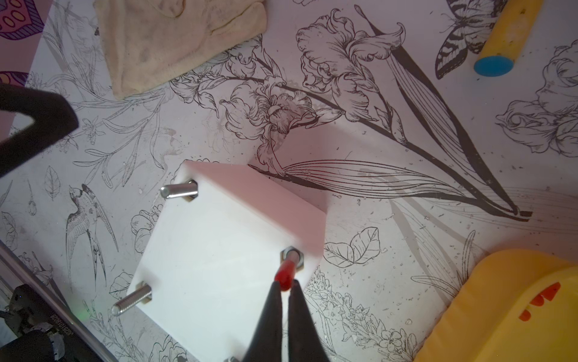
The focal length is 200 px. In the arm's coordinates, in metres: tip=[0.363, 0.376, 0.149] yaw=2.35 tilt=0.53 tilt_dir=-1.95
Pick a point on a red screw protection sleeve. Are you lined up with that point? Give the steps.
Red screw protection sleeve: pixel (285, 275)
Where the gripper would land: (294, 271)
Error right in the picture ≈ 0.000 m
Error up in the picture ≈ 0.007 m
Picture right, in the arm's axes = (cos(yaw), sin(yaw)) = (cos(2.35), sin(2.35)) = (-0.703, 0.711)
Picture up, in the arm's axes = (-sin(yaw), cos(yaw)) = (-0.711, -0.703)
Move = error right × picture right + error up × picture up = 0.000 × (-0.703, 0.711) + 0.007 × (-0.711, -0.703) = (-0.005, -0.005) m
New position = tip + move = (0.363, 0.376) + (-0.005, -0.005) = (0.358, 0.371) m
Distance to move = √((-0.005)² + (-0.005)²) = 0.007 m
Lined up (within 0.02 m)? 0.007 < 0.02, so yes
